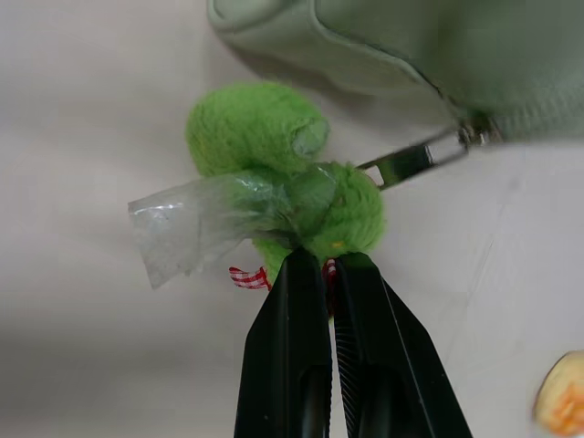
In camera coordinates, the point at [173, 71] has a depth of 5.0 inches.
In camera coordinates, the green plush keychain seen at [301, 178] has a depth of 3.6 inches.
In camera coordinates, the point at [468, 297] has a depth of 9.8 inches.
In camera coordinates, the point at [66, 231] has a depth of 4.8 inches.
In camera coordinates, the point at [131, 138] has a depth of 4.9 inches.
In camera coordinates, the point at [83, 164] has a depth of 4.7 inches.
